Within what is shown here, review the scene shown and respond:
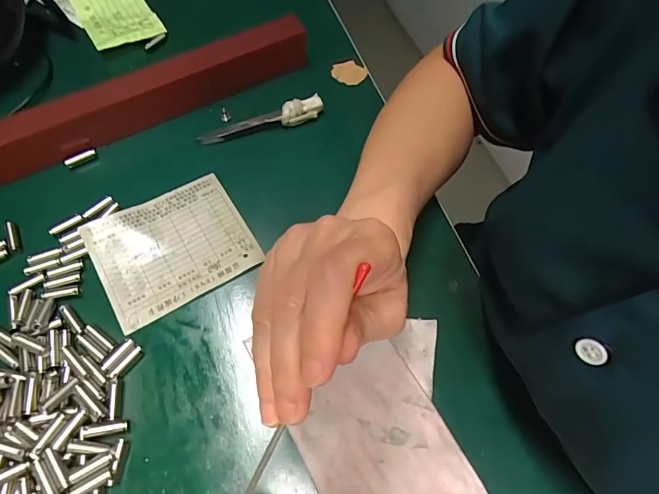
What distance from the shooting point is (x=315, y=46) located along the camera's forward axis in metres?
0.38

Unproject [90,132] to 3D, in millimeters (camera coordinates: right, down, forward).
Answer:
(-194, -93, 329)

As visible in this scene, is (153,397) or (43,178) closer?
(153,397)

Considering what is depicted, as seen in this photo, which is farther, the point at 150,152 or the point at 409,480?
the point at 150,152

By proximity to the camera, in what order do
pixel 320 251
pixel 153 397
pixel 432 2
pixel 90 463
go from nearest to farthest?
1. pixel 320 251
2. pixel 90 463
3. pixel 153 397
4. pixel 432 2

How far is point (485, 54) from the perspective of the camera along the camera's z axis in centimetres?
27.4

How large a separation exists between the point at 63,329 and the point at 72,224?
0.261 ft

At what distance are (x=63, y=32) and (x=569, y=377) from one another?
0.47m

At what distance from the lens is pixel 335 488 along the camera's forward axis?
0.798ft

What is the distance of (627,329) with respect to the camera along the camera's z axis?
0.16m

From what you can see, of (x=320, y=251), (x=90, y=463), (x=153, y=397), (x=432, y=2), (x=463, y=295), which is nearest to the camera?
(x=320, y=251)

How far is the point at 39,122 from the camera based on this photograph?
0.989 feet

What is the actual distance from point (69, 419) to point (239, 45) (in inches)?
11.64

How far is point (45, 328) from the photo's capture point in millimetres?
267

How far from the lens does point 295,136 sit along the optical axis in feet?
1.22

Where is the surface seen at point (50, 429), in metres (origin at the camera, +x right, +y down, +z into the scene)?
(-0.162, 0.106, 0.234)

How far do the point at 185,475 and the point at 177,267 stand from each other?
13.4cm

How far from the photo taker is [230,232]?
1.026 ft

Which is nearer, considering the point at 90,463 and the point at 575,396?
the point at 575,396

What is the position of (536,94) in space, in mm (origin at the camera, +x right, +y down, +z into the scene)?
(121, -91, 267)

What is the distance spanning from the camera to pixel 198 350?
0.905 feet

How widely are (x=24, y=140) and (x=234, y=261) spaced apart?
184mm

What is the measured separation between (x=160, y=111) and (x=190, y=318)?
0.591 feet
